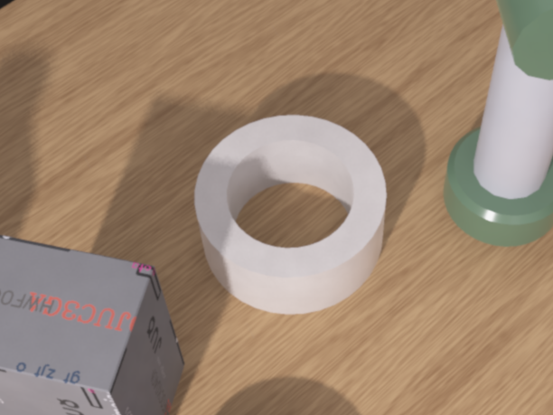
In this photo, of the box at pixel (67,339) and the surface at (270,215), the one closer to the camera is the box at pixel (67,339).
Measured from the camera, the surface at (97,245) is 65.2 cm away.
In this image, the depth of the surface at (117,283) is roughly 49.7 cm.
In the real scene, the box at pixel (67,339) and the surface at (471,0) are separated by 41.6 cm, point to point.
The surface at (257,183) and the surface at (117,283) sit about 18.1 cm from each other.
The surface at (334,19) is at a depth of 74.2 cm.
